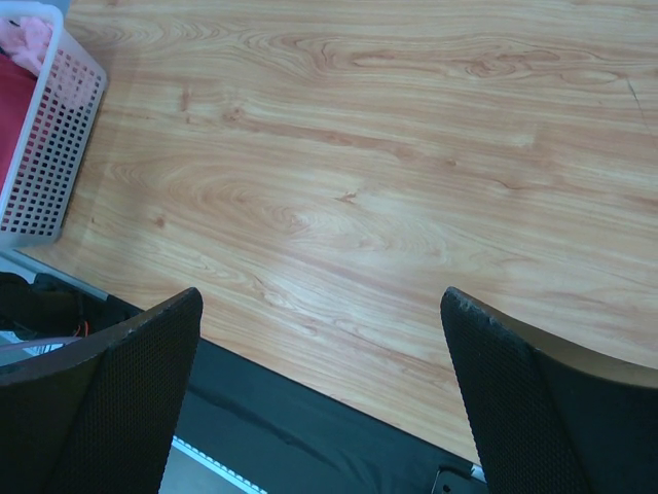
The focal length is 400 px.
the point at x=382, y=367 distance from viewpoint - 0.389 m
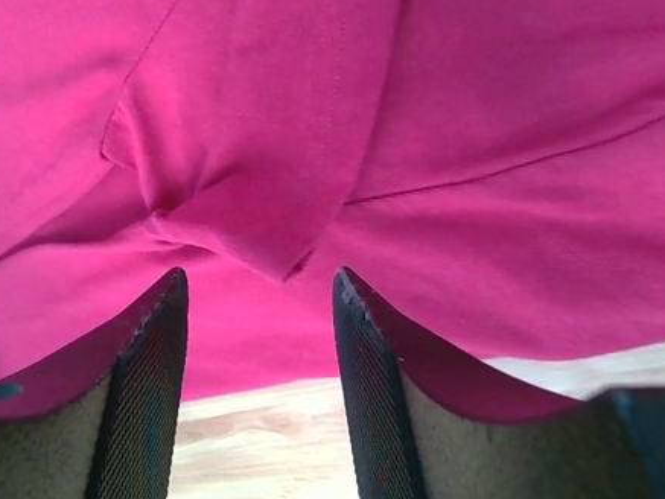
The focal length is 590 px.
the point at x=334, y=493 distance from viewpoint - 0.301 m
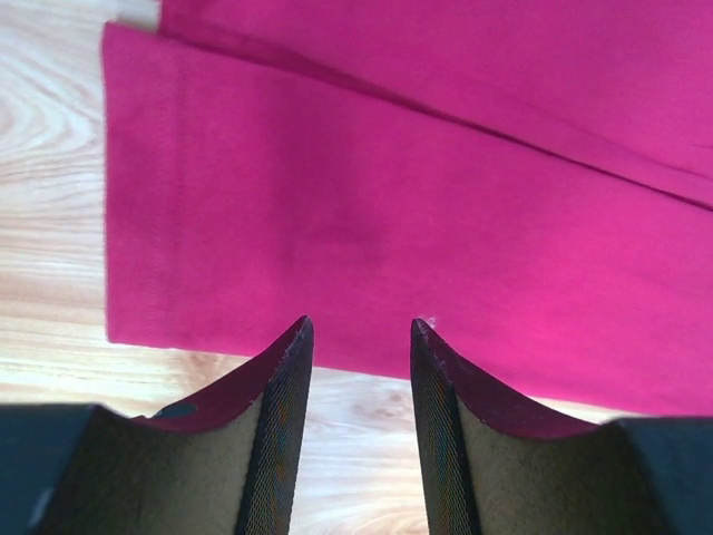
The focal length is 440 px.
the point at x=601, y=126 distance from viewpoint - 0.161 m
